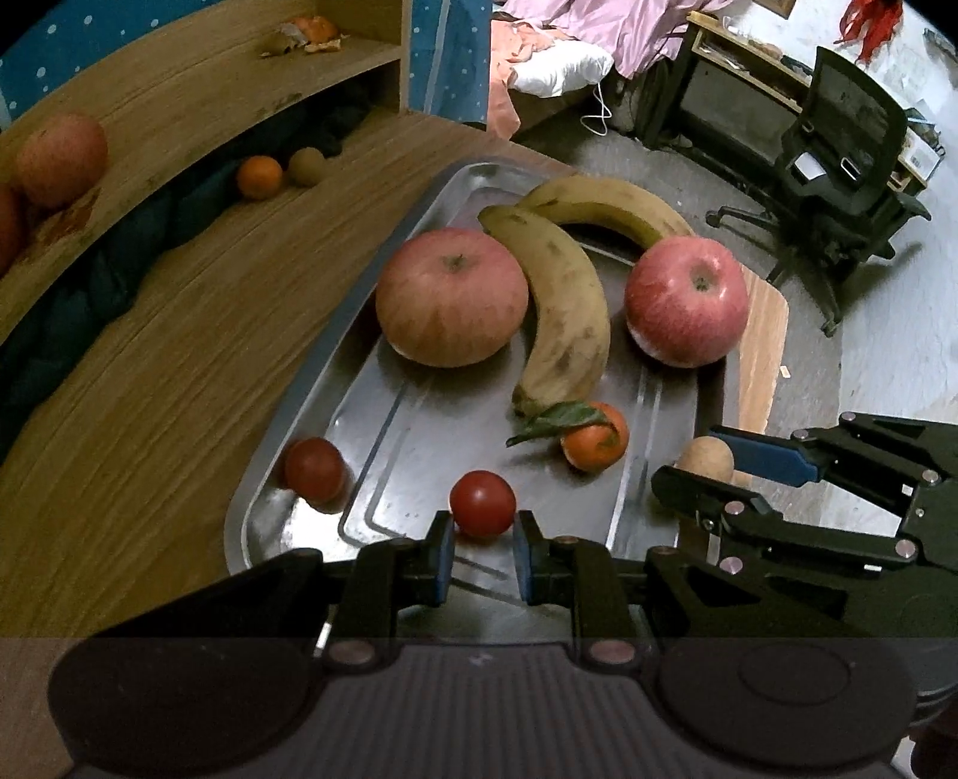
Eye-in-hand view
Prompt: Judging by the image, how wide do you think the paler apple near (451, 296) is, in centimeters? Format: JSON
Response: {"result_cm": 6.7}

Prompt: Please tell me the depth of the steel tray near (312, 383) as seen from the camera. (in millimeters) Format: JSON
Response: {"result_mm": 189}

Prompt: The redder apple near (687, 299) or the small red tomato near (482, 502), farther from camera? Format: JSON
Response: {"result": "redder apple"}

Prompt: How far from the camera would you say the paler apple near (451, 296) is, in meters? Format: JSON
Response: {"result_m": 0.173}

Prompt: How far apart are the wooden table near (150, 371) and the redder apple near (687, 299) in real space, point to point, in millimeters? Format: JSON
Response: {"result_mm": 283}

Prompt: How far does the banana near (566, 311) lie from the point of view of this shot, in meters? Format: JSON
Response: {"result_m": 0.203}

